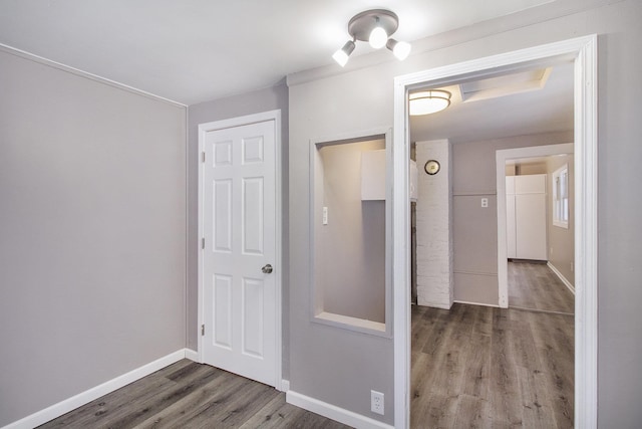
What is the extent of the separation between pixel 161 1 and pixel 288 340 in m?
2.21

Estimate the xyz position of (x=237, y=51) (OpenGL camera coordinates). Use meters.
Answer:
(-0.52, 1.01, -1.93)

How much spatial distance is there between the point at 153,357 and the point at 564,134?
5145 millimetres

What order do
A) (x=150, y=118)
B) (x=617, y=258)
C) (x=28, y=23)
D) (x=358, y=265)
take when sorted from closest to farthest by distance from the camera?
(x=617, y=258), (x=28, y=23), (x=150, y=118), (x=358, y=265)

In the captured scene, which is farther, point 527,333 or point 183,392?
point 527,333

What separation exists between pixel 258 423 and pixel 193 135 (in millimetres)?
2405

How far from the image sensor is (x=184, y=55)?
1.97 m

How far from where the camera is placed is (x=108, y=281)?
2373 millimetres

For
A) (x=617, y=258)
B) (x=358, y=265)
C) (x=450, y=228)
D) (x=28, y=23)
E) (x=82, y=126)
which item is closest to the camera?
(x=617, y=258)

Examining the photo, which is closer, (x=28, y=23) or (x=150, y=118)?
(x=28, y=23)

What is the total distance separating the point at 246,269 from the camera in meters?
2.57

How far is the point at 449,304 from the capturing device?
4285 millimetres

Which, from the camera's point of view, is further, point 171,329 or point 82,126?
point 171,329

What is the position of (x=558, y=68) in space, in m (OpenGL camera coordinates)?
(1.74, 1.06, -2.27)

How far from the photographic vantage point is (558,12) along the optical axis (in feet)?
4.77

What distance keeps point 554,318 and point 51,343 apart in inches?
198

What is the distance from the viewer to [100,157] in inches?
91.7

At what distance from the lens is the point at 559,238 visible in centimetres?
607

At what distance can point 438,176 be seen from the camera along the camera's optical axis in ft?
14.3

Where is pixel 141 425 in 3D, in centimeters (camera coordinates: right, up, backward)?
(-115, -136, -200)

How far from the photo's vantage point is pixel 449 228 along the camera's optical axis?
4.38 metres

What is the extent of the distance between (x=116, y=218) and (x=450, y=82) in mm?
2545

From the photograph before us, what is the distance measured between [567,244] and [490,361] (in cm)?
389
